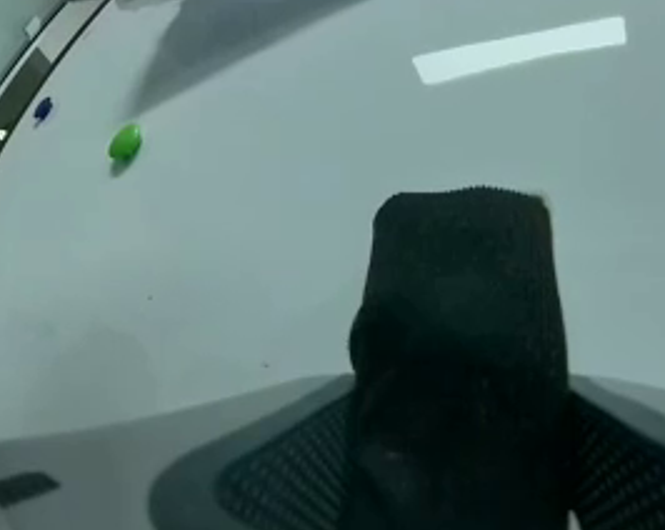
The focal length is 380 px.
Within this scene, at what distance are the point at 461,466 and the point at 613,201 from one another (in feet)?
0.344

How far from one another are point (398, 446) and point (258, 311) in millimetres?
87

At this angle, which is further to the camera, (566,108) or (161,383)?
(161,383)

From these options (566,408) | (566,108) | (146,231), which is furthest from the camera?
(146,231)

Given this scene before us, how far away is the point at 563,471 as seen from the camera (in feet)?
0.287

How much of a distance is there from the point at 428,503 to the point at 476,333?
0.049 m

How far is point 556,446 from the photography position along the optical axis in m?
0.088

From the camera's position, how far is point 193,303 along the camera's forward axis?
18.7 centimetres

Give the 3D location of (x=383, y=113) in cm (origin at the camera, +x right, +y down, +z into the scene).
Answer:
(2.3, -7.4, 17.5)

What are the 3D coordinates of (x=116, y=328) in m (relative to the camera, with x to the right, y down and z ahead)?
(-0.118, 0.036, 0.208)

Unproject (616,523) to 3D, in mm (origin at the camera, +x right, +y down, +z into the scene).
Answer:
(60, 66, 66)

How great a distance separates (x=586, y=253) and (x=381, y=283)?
7.3 cm

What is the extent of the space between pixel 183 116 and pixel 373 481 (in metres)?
0.250

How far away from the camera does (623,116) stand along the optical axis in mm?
116

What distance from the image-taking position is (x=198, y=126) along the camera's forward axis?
242 millimetres

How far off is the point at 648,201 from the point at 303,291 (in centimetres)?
14.1

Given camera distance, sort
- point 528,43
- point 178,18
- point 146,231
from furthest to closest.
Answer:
point 178,18 → point 146,231 → point 528,43

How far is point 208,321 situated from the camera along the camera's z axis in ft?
0.587

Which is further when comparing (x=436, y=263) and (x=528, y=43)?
(x=528, y=43)

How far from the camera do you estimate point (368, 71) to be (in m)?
0.192

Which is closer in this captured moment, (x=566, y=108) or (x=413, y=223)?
(x=413, y=223)

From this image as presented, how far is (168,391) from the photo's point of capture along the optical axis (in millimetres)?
177

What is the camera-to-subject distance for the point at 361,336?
114 mm
